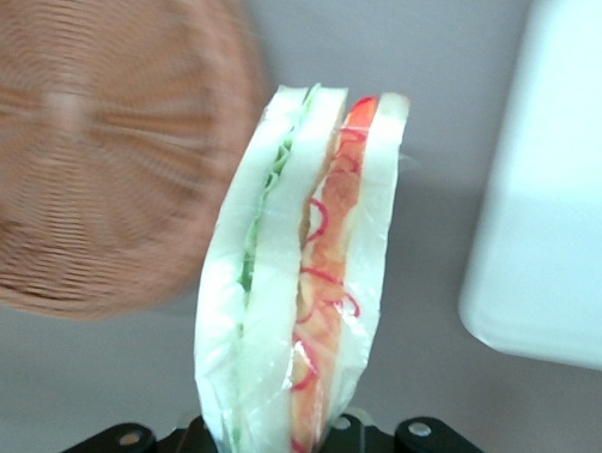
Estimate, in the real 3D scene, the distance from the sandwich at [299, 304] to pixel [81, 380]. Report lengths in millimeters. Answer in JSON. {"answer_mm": 392}
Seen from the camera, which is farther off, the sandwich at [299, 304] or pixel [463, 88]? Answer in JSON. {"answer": "pixel [463, 88]"}
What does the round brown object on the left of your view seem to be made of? Woven wicker or rattan
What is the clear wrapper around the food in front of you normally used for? It keeps the food fresh and clean until it is eaten.
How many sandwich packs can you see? Just one
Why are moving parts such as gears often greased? Grease reduces friction and wear between the parts.
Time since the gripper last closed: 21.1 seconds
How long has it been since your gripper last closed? 21.1 seconds
